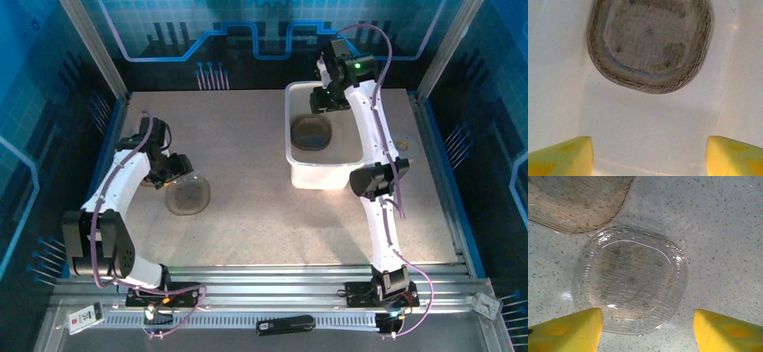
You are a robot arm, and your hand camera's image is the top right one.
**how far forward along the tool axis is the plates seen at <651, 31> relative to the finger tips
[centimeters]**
21.3

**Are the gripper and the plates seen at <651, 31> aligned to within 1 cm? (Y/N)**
N

